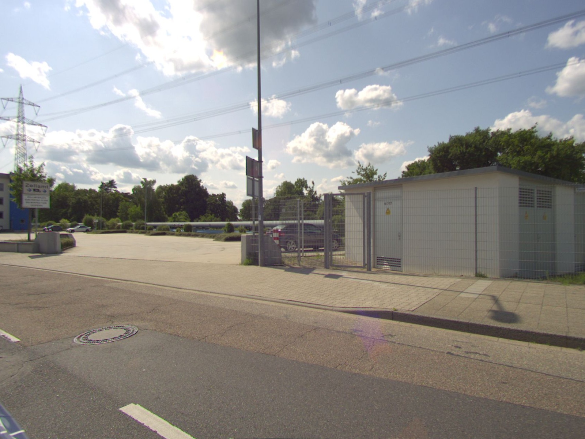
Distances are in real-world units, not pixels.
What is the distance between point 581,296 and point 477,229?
3.96 m

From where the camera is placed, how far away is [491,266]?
936 centimetres

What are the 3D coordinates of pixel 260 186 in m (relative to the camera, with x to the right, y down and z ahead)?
(-0.97, -0.98, 11.00)

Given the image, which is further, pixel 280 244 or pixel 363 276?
pixel 280 244

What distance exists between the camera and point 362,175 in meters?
43.1

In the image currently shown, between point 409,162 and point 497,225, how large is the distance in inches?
2959

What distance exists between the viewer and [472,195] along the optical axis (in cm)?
982

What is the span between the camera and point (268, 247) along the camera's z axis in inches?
470

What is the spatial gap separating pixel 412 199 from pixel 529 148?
5374 centimetres

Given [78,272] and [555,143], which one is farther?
[555,143]

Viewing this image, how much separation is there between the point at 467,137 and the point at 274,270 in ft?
192

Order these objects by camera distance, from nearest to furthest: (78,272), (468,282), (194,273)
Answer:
(468,282)
(194,273)
(78,272)

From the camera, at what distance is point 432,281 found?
7.59m

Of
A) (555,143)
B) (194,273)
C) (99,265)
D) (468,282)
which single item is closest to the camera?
(468,282)

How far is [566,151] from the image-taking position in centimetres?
4833

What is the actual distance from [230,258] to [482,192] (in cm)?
816

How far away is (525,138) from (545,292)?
56.3 metres

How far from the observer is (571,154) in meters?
50.5

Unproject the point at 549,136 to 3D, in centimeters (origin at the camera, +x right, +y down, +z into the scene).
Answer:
(3553, -1121, 5212)

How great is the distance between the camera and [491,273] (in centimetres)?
906

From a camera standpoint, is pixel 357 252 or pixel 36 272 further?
pixel 357 252

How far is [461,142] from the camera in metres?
57.8

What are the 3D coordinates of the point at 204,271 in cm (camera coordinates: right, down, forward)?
(-241, 139, 989)
